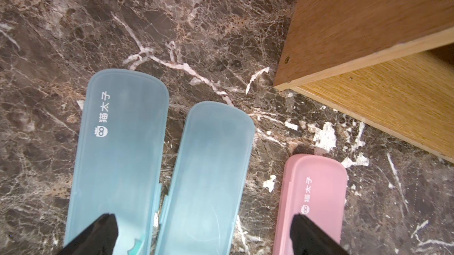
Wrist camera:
(1) gripper has to go right for the pink case at 314,177? (yes/no)
Solution: Yes
(2) Where does the teal case at 119,153 sit laterally compared with the fingertips? No need to be exact.
Solution: Left 77 millimeters
(3) how far forward along the approach axis is the teal case at 119,153 relative to the finger tips
No need to be exact.
Solution: ~78 millimeters
(4) What forward distance along the approach axis separates the fingertips from the pink case at 314,177? No need to be exact.
Solution: ~97 millimeters
